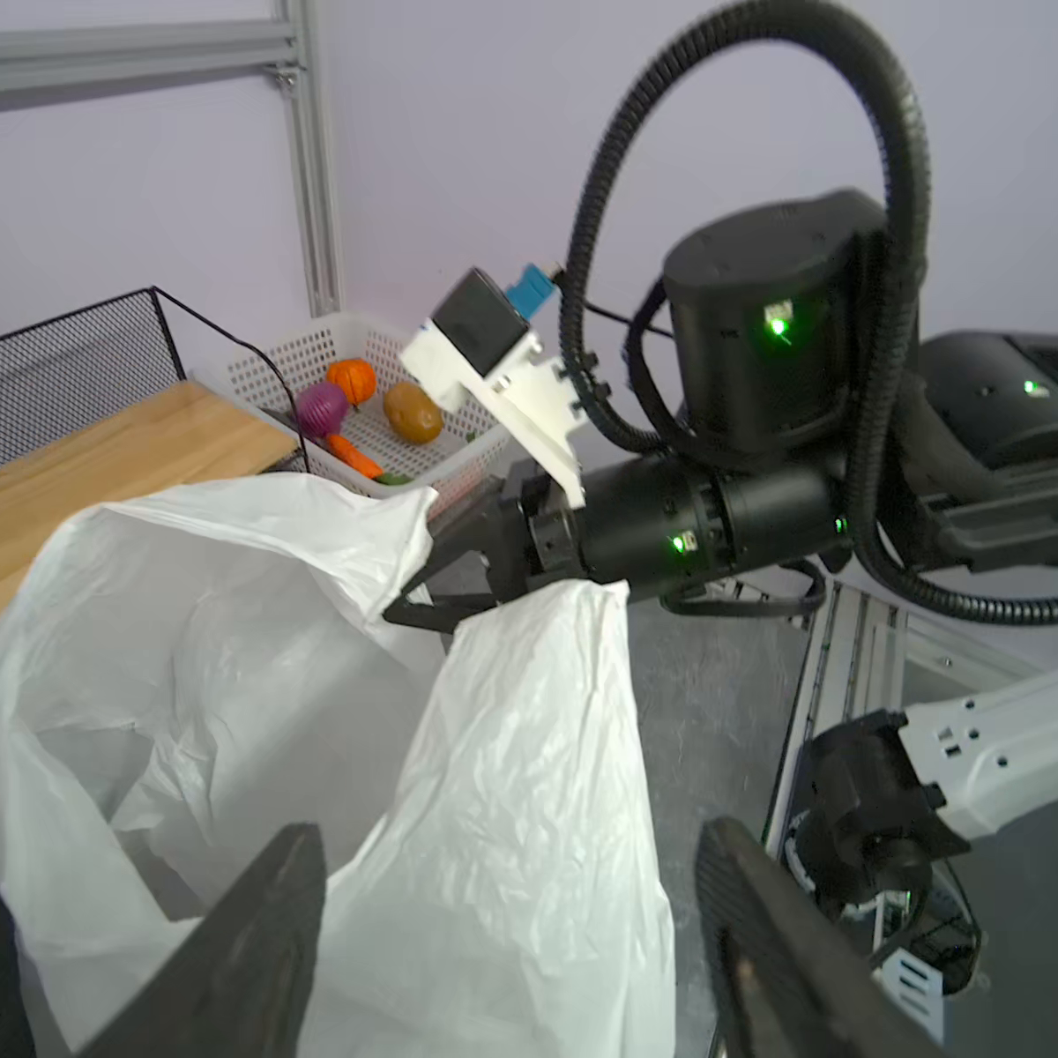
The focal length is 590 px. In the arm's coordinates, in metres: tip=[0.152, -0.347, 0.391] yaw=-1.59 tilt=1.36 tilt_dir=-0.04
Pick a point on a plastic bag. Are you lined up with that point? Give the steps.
Plastic bag: pixel (197, 692)
Where the gripper would land if it went straight down: (462, 1032)
Offset right in the picture: about -0.138 m
Offset up in the picture: about 0.149 m
Picture right, in the arm's axes = (cos(yaw), sin(yaw)) = (cos(-1.59), sin(-1.59)) = (-0.019, -1.000)
Picture up, in the arm's axes = (-sin(yaw), cos(yaw)) = (1.000, -0.019)
Move = offset right * picture right + offset up * picture up = -0.138 * (-0.019, -1.000) + 0.149 * (1.000, -0.019) = (0.152, 0.135) m
Goal = tip + move = (0.152, -0.347) + (0.152, 0.135) = (0.304, -0.212) m
Length of the move = sqrt(0.152^2 + 0.135^2) = 0.203 m
Lined up (within 0.02 m)? 0.203 >= 0.02, so no
